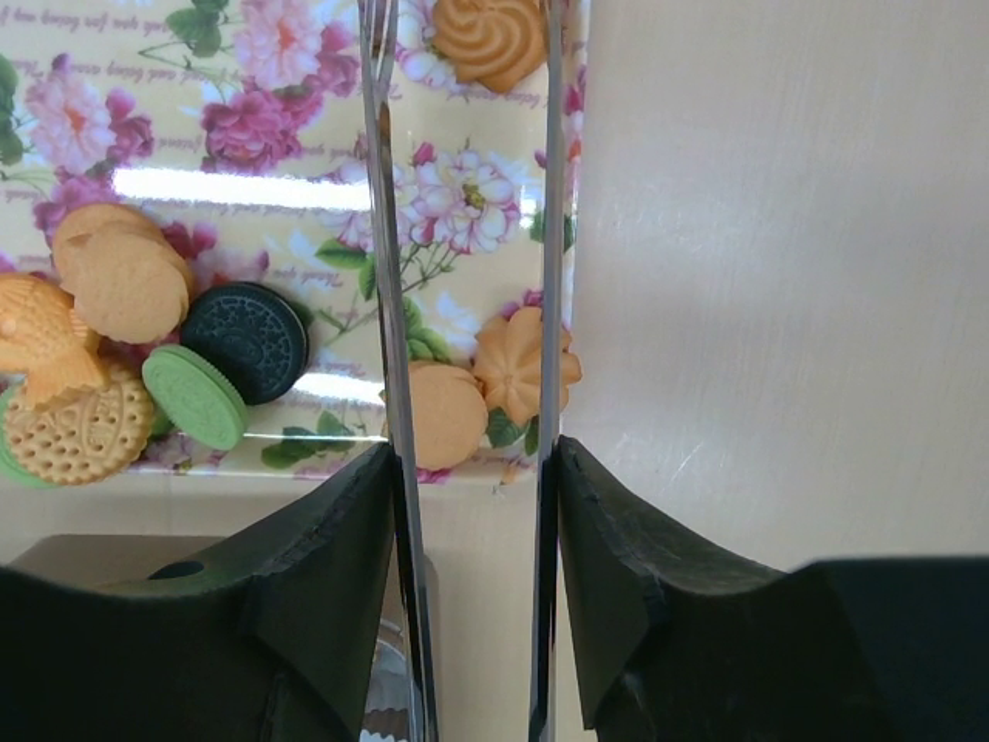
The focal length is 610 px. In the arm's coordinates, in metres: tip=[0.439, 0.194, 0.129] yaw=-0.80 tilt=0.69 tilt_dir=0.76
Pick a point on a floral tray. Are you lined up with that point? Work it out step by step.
Floral tray: pixel (207, 115)
Where the gripper would land if lowered straight down: (481, 389)
Offset right in the picture: about -0.094 m
Offset up in the picture: about 0.100 m
Picture right, in the arm's axes = (cos(yaw), sin(yaw)) = (cos(-0.80), sin(-0.80)) = (0.697, -0.717)
Picture up, in the arm's axes = (-sin(yaw), cos(yaw)) = (0.717, 0.697)
Move = offset right * picture right + offset up * picture up = -0.094 * (0.697, -0.717) + 0.100 * (0.717, 0.697) = (0.006, 0.137) m
Goal = tip + move = (0.439, 0.194) + (0.006, 0.137) = (0.445, 0.331) m
Length of the move = sqrt(0.006^2 + 0.137^2) = 0.137 m
Lined up (within 0.02 m)? 0.137 >= 0.02, so no
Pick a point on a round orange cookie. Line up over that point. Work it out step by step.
Round orange cookie: pixel (448, 402)
Where the gripper would land if lowered straight down: (481, 389)
Offset right in the picture: about -0.012 m
Offset up in the picture: about -0.004 m
Picture right, in the arm's axes = (cos(yaw), sin(yaw)) = (cos(-0.80), sin(-0.80)) = (0.697, -0.717)
Picture up, in the arm's axes = (-sin(yaw), cos(yaw)) = (0.717, 0.697)
Move = offset right * picture right + offset up * picture up = -0.012 * (0.697, -0.717) + (-0.004) * (0.717, 0.697) = (-0.011, 0.006) m
Goal = tip + move = (0.439, 0.194) + (-0.011, 0.006) = (0.428, 0.200) m
Length of the move = sqrt((-0.011)^2 + 0.006^2) = 0.013 m
Lined up already (within 0.02 m)? 0.013 < 0.02, so yes
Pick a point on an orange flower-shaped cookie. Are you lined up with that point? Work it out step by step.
Orange flower-shaped cookie: pixel (510, 351)
Where the gripper would land if lowered straight down: (481, 389)
Offset right in the picture: about 0.011 m
Offset up in the picture: about 0.014 m
Picture right, in the arm's axes = (cos(yaw), sin(yaw)) = (cos(-0.80), sin(-0.80)) = (0.697, -0.717)
Picture up, in the arm's axes = (-sin(yaw), cos(yaw)) = (0.717, 0.697)
Move = offset right * picture right + offset up * picture up = 0.011 * (0.697, -0.717) + 0.014 * (0.717, 0.697) = (0.018, 0.002) m
Goal = tip + move = (0.439, 0.194) + (0.018, 0.002) = (0.457, 0.196) m
Length of the move = sqrt(0.018^2 + 0.002^2) = 0.018 m
Lined up (within 0.02 m)? 0.018 < 0.02, so yes
